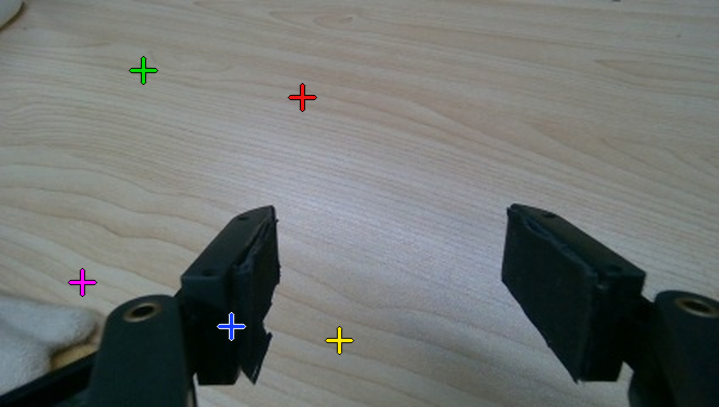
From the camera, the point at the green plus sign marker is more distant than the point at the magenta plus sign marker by 3 inches.
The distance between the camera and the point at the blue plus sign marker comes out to 3 inches.
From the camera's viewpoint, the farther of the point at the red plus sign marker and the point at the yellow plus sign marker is the point at the red plus sign marker.
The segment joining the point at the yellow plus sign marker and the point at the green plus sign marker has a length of 9 inches.
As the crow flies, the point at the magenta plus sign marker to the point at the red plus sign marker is 6 inches.
